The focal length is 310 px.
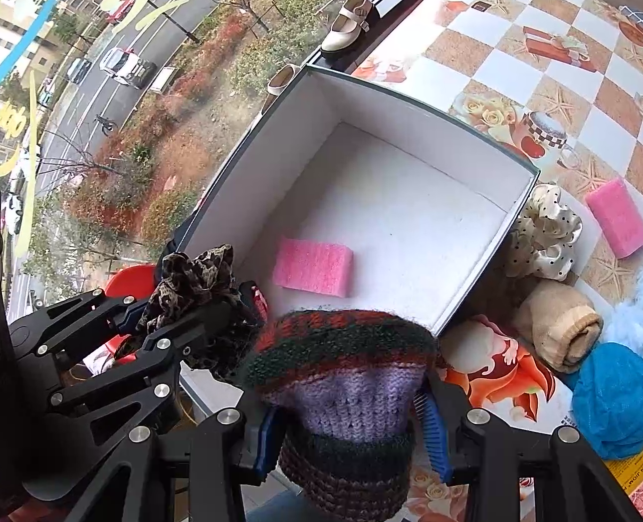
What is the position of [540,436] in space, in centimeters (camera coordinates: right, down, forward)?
(6.0, 4.9, 6.0)

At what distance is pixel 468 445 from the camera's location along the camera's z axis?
6.1 centimetres

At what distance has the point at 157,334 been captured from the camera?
0.134 metres

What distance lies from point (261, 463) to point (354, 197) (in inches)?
10.47

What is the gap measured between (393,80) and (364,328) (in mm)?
322

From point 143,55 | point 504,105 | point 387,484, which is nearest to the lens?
point 387,484

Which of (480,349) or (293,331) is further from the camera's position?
(480,349)

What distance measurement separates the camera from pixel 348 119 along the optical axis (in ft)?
0.994

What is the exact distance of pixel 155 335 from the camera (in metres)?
0.133

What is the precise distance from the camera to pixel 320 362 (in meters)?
0.078

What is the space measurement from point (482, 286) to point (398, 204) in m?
0.109

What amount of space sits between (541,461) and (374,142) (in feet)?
0.996

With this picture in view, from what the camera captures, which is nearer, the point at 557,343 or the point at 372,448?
the point at 372,448

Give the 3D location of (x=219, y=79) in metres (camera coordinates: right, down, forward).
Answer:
(-0.753, -1.286, 1.837)

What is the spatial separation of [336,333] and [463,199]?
0.755 ft

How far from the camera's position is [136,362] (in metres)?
0.116

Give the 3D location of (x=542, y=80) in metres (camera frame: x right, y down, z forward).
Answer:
(0.237, -0.209, 0.235)

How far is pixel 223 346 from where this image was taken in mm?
176

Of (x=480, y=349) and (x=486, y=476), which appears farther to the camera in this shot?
(x=480, y=349)

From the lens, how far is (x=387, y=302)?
0.902ft

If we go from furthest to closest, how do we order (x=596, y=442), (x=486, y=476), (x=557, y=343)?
(x=557, y=343) > (x=596, y=442) > (x=486, y=476)

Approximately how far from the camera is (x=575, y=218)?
0.606 ft

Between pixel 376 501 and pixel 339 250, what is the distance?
8.64 inches
